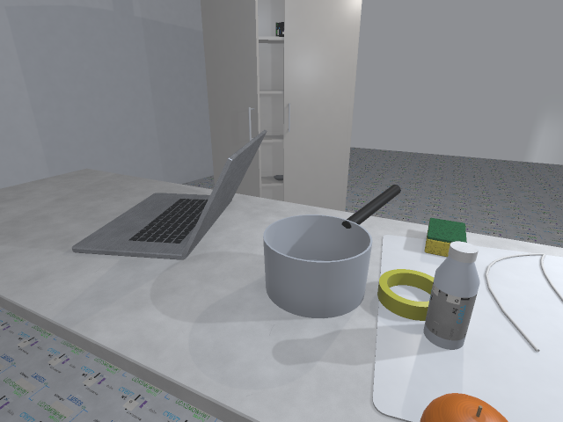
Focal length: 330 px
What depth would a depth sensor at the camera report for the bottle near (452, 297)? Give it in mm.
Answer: ~389 mm
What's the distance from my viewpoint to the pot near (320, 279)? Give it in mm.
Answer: ~446 mm
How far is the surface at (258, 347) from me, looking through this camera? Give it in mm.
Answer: ~420 mm
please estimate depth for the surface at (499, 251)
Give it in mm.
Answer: ~655 mm
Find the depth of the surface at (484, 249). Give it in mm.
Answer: ~666 mm
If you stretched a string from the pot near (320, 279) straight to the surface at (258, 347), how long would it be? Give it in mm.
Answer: ~121 mm
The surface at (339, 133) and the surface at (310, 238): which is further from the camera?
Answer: The surface at (339, 133)
